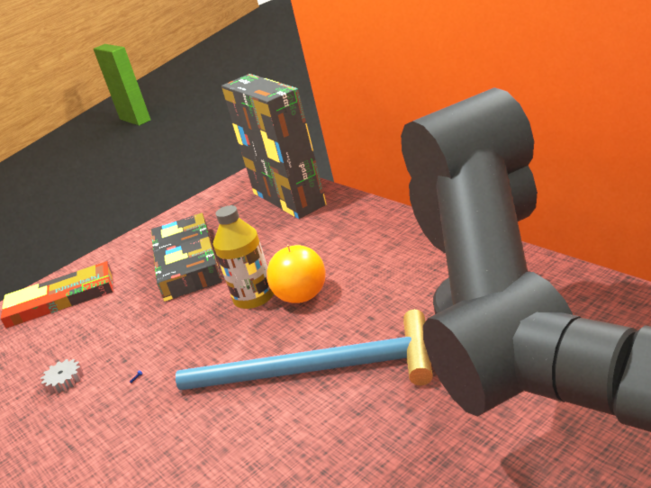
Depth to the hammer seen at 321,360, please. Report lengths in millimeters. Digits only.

895

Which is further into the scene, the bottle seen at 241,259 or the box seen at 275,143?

box

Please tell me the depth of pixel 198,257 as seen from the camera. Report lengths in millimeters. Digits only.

1147

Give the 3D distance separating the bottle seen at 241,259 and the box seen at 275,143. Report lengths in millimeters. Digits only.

258

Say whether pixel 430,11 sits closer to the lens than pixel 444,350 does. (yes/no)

no

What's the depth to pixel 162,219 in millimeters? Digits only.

1375

